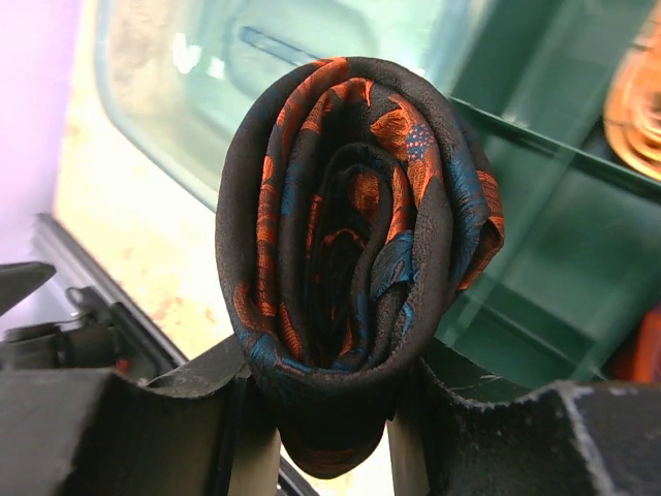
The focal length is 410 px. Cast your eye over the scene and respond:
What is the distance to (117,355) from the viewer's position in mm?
528

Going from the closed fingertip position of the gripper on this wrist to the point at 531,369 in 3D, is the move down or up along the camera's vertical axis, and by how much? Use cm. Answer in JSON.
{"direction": "down", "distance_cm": 4.8}

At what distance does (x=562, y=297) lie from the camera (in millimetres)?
249

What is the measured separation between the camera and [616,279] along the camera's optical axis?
233 mm

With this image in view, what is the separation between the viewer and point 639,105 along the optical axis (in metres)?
0.18

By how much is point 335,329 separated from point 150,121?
0.48 meters

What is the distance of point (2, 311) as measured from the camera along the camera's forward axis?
26.2 cm

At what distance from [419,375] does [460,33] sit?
10.47 inches

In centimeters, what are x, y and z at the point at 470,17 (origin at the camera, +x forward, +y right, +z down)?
(26.6, 8.7, -15.7)

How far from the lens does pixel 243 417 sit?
0.225 feet

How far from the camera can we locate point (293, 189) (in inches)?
3.35

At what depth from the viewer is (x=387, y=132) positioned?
9.1cm

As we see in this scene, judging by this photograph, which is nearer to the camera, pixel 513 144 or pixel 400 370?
pixel 400 370

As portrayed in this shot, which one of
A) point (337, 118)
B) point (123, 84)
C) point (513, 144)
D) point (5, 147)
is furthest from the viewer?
point (5, 147)

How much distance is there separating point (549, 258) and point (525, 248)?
0.052ft

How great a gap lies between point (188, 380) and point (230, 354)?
17 millimetres

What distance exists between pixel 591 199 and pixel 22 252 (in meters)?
0.82

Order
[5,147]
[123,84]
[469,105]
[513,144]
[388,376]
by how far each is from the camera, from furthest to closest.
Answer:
[5,147]
[123,84]
[513,144]
[469,105]
[388,376]

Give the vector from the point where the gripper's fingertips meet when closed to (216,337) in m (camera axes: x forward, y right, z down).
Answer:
(0.297, -0.133, 0.073)

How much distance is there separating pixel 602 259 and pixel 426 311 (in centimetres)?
21.4

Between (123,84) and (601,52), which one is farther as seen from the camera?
(123,84)

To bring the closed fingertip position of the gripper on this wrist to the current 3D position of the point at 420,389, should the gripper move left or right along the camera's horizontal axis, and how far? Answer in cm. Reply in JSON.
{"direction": "right", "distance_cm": 1.7}

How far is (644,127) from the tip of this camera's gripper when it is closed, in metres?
0.16

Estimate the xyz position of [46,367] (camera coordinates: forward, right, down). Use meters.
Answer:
(0.449, -0.326, 0.126)

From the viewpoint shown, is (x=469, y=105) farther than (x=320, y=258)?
Yes

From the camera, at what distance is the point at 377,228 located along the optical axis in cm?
9.0

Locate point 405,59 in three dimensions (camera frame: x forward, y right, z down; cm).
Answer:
(29.5, 4.9, -14.3)
